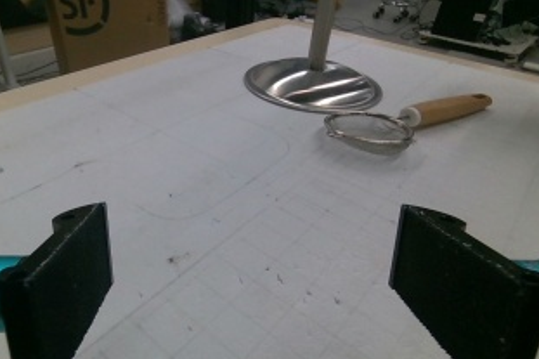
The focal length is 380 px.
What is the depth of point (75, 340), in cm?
7.6
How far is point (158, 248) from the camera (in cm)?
21.5
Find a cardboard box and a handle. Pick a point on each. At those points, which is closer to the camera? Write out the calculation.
Cardboard box: pixel (106, 28), depth ≈ 168.7 cm
Handle: pixel (435, 111), depth ≈ 33.3 cm
Depths: 33.3 < 168.7
Closer to the camera: handle
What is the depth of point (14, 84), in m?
1.73
